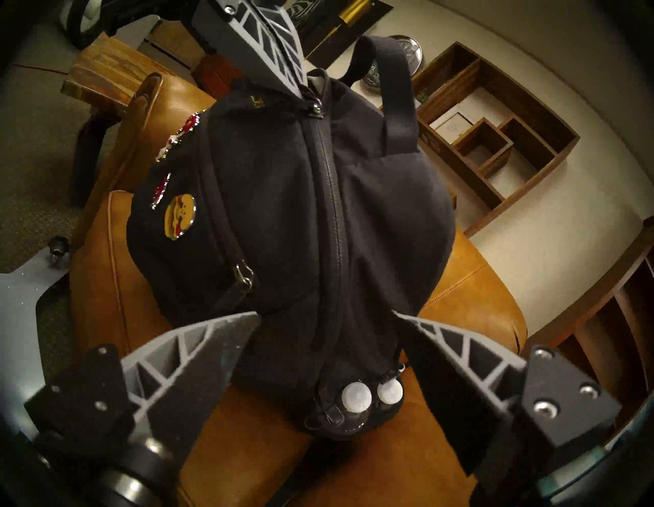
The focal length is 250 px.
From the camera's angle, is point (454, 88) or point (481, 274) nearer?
point (481, 274)

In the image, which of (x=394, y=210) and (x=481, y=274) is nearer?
(x=394, y=210)

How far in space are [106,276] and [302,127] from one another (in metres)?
0.354

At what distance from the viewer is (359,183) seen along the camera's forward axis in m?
0.138

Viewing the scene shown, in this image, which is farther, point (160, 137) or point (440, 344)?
point (160, 137)

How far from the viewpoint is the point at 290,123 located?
0.145 metres

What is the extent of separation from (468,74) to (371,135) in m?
2.077

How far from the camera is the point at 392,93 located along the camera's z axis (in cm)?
13.9

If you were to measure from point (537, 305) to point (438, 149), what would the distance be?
4.072 feet

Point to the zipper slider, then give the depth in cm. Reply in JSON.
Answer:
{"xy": [317, 106], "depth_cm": 14.8}

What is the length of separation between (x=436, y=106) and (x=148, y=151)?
6.379ft

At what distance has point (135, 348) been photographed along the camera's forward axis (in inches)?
10.69

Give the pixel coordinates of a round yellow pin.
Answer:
[179, 218]

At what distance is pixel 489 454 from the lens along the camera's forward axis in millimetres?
52

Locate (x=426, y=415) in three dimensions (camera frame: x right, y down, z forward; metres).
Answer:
(0.171, 0.278, 0.375)

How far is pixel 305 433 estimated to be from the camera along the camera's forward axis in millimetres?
320

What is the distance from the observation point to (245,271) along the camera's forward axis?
0.466ft

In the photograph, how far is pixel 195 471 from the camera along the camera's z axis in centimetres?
21.9

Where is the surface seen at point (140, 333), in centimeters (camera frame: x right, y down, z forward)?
(-23.1, 10.8, 28.4)
